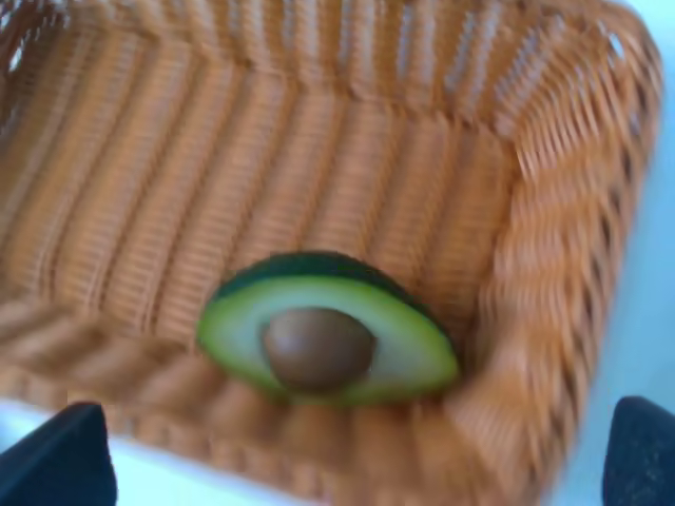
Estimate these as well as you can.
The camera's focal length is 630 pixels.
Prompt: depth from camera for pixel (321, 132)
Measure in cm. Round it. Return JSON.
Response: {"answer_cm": 27}

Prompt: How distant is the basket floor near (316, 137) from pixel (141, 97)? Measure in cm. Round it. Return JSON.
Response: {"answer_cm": 8}

